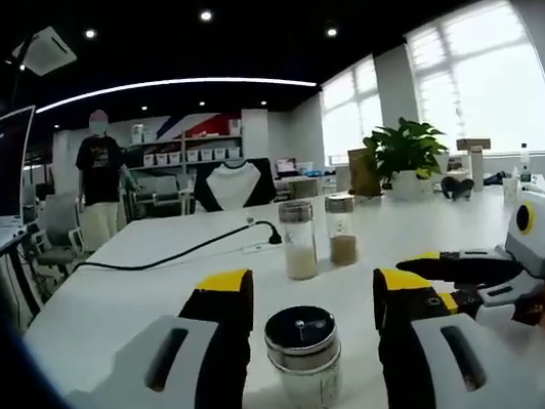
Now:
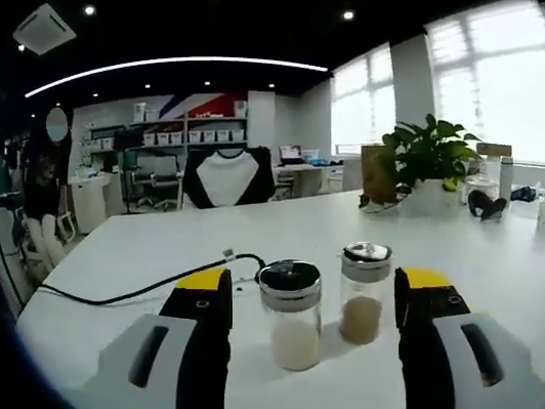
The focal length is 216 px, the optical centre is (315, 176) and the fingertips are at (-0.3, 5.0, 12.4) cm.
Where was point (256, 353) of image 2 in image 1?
[272, 276]
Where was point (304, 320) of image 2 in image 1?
[305, 244]
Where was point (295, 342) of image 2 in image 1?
[299, 257]
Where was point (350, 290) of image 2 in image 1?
[334, 229]
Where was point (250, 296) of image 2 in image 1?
[267, 250]
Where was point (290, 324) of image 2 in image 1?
[295, 247]
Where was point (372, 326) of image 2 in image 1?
[352, 251]
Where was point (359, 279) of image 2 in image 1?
[337, 211]
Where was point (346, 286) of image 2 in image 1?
[331, 225]
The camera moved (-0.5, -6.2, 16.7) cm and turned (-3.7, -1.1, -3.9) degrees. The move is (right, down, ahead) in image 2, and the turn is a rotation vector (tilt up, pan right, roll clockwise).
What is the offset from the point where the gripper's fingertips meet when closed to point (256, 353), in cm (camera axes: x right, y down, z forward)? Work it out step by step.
Same point in image 1: (272, 276)
Lens distortion: too large to triangulate
Estimated depth ≈ 18.1 cm
Right of the camera ≈ -6.8 cm
Down from the camera ≈ 20.6 cm
Offset = (right, down, depth) - fingertips = (-6.8, 20.6, 18.1) - (-0.3, 5.0, 12.4) = (-6.5, 15.6, 5.7) cm
Between the fingers? no
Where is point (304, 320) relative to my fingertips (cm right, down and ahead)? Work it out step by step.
Same point in image 1: (305, 244)
Lens distortion: too large to triangulate
Estimated depth ≈ 15.3 cm
Right of the camera ≈ -0.9 cm
Down from the camera ≈ 12.2 cm
Offset = (right, down, depth) - fingertips = (-0.9, 12.2, 15.3) - (-0.3, 5.0, 12.4) = (-0.6, 7.2, 2.9) cm
Between the fingers? no
